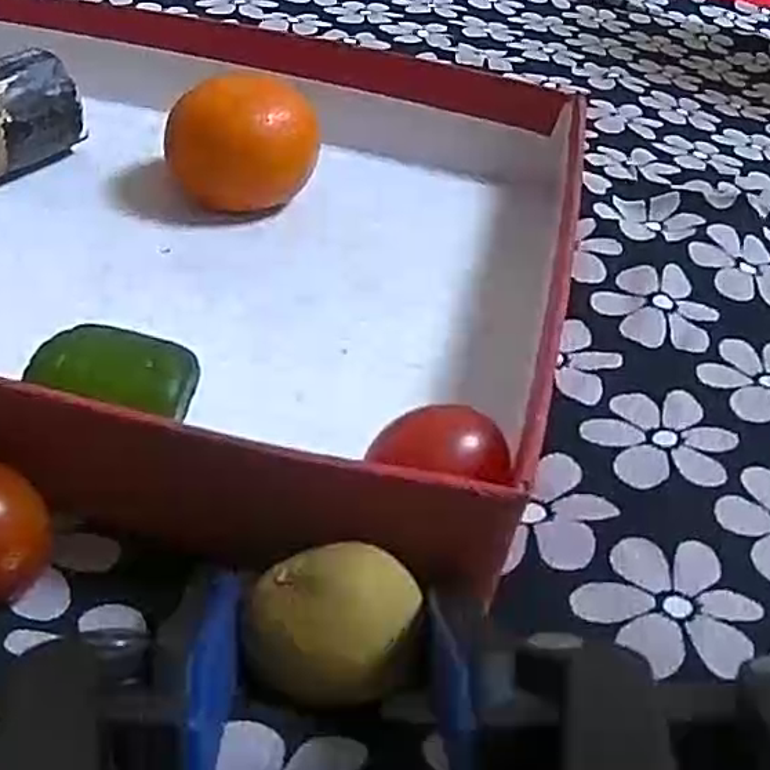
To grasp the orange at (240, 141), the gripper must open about 0.043 m.
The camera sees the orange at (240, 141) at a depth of 0.272 m.
